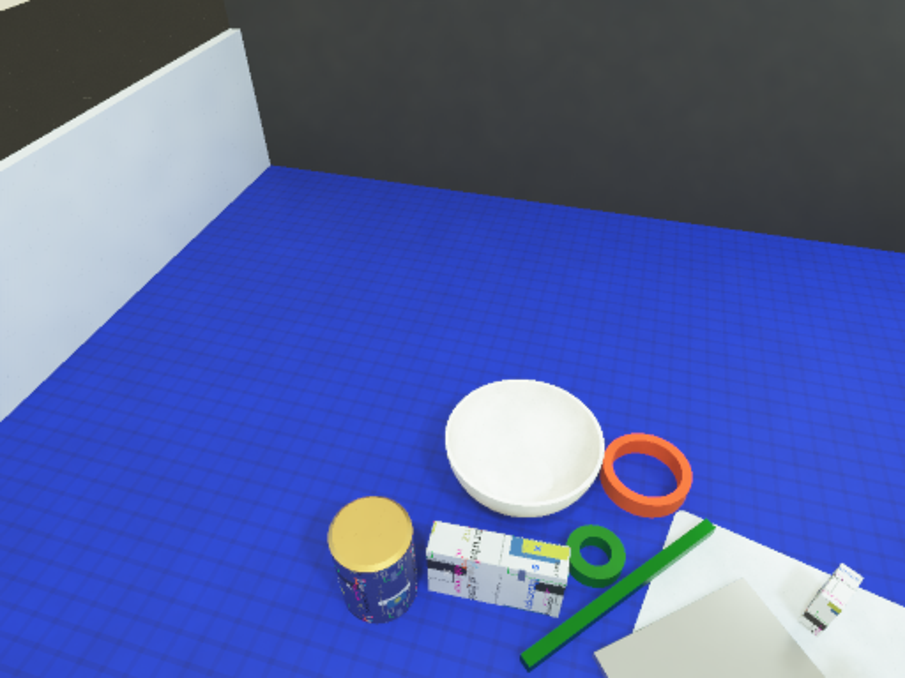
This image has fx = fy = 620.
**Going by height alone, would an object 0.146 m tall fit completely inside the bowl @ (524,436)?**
No

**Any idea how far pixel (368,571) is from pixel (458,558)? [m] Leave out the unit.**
0.086

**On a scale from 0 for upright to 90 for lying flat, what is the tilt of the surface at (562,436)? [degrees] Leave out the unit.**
36

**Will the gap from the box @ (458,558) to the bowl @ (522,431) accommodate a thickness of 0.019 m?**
Yes

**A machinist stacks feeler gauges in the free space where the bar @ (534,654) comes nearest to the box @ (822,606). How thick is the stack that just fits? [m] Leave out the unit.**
0.102

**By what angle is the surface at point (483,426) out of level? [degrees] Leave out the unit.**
56

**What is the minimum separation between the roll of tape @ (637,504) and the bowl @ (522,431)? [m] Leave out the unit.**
0.023

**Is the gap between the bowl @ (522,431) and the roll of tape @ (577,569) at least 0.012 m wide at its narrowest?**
Yes

